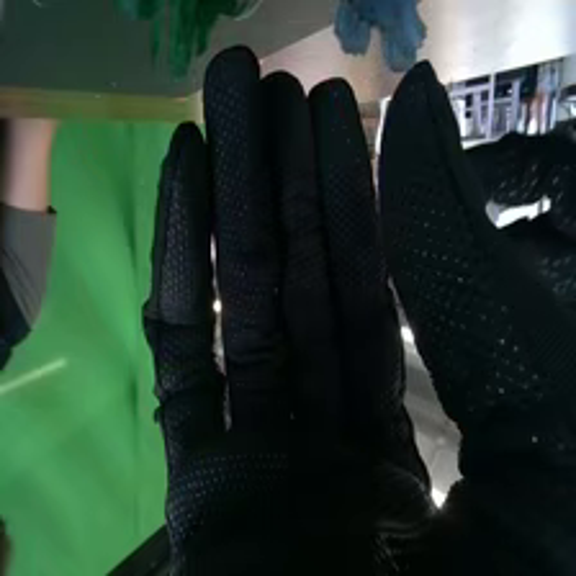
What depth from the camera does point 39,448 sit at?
1.02 meters

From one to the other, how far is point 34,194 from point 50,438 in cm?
66.4

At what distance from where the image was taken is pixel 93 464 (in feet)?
3.82

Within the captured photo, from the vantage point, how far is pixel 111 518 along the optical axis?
4.046 ft

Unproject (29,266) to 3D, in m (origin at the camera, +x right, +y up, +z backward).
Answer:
(-0.587, 0.025, -0.647)

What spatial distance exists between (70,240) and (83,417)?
1.280ft

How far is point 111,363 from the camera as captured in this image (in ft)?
3.88

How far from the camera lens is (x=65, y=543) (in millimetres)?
1113

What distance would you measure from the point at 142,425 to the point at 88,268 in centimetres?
45.6

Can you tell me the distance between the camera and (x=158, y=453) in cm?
137.2

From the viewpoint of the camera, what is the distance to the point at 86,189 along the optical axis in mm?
1068

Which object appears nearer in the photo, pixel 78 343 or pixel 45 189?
pixel 45 189

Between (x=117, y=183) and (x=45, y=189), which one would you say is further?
(x=117, y=183)

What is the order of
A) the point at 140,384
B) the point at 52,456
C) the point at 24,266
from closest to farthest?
the point at 24,266
the point at 52,456
the point at 140,384

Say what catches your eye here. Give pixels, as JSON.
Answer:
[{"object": "blue flower", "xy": [381, 27]}]

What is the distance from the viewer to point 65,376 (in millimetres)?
1064

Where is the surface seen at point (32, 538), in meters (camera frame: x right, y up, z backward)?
(-0.930, -0.511, -1.038)

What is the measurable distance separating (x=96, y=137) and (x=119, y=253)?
25.8 cm
